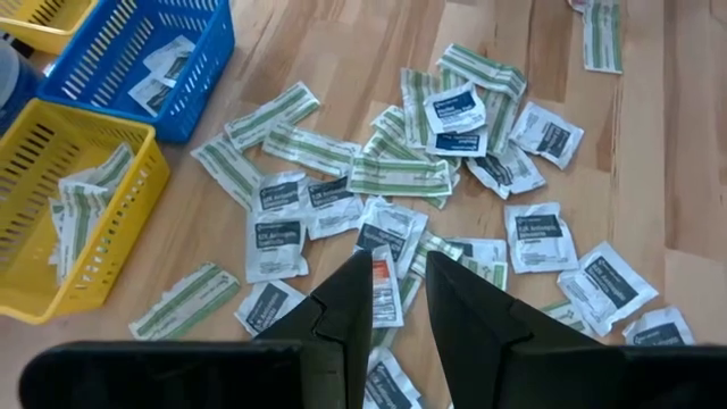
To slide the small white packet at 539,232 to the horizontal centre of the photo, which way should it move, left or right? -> left
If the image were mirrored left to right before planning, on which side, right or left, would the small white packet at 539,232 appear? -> left
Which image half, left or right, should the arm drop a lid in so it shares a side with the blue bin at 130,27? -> left
